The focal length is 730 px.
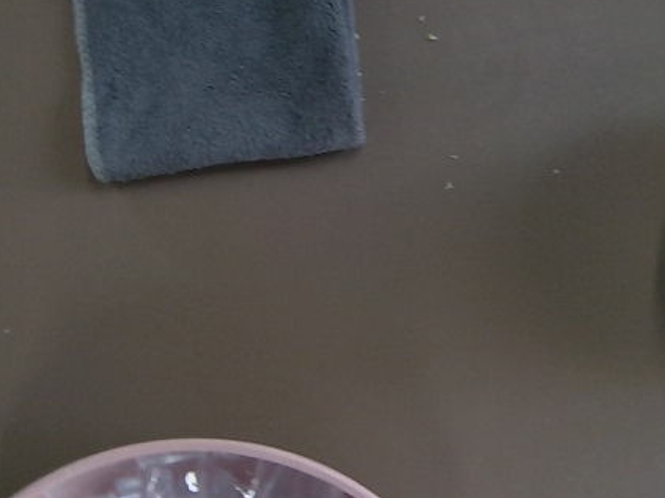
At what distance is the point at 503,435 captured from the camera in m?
0.31

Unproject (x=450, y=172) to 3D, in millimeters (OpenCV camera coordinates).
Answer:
(52, -34, 323)

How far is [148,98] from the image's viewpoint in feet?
1.06

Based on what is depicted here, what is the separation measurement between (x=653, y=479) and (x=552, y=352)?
6.6cm

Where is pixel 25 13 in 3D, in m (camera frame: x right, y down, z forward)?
(-0.147, -0.113, 0.341)

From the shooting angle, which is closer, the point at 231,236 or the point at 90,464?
the point at 90,464

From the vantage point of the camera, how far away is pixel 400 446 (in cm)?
31.6

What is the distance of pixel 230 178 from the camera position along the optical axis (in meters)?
0.33

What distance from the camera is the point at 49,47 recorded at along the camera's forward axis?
13.36 inches

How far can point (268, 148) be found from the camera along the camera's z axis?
1.040 ft

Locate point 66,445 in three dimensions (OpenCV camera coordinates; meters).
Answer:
(-0.119, 0.088, 0.326)

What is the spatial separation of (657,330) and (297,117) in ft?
0.59

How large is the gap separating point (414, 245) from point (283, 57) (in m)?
0.10

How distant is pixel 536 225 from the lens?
319 mm

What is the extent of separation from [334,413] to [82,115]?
179 mm

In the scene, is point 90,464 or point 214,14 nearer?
point 90,464

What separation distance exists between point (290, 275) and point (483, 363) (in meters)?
0.09

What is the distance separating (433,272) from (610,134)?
9.9 cm

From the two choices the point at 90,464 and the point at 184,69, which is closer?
the point at 90,464

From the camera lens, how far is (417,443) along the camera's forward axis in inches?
12.42

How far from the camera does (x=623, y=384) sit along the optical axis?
0.31 meters
